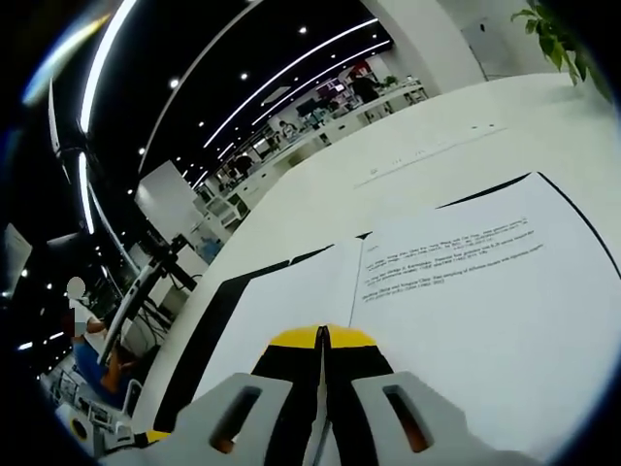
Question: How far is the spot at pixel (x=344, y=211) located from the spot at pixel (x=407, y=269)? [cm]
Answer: 16.1 centimetres

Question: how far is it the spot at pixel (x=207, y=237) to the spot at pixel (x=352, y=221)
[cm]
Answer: 434.7 centimetres

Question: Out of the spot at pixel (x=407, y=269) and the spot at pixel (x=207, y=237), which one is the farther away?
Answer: the spot at pixel (x=207, y=237)

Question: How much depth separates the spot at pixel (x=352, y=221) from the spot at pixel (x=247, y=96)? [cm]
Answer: 381.6 centimetres

